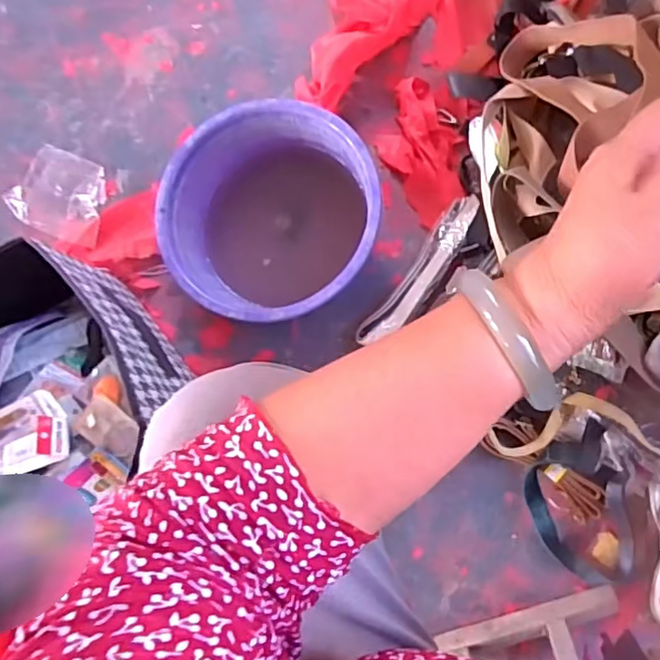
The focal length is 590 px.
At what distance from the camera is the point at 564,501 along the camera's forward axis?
69.3 centimetres

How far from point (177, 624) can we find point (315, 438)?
8.6cm

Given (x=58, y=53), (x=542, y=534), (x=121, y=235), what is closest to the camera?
(x=542, y=534)

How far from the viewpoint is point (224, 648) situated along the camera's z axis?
0.23m

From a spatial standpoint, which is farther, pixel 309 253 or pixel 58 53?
pixel 58 53

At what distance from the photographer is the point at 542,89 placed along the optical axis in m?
0.68

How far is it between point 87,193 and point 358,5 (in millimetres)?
492

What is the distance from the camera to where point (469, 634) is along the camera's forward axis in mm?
699

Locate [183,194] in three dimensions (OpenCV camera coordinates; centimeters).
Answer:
(-17.9, -17.4, 84.8)

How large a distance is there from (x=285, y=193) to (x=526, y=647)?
68.0 cm

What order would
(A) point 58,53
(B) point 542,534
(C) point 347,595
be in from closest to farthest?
1. (C) point 347,595
2. (B) point 542,534
3. (A) point 58,53

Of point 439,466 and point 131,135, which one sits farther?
point 131,135

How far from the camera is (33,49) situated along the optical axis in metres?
1.09

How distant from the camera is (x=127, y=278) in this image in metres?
0.94

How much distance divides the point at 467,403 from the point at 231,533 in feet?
0.38

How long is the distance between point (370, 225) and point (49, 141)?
0.58 m

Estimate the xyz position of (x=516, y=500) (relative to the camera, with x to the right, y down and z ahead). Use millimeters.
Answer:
(251, 228, 740)

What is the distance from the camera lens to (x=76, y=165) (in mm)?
1020

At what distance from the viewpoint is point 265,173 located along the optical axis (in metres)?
0.87

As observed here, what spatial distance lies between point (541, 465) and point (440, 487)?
0.14 meters

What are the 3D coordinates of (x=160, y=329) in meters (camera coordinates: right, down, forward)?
(-0.226, 0.004, 0.915)

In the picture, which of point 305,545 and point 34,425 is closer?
point 305,545

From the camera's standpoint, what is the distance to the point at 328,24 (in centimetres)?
95.8
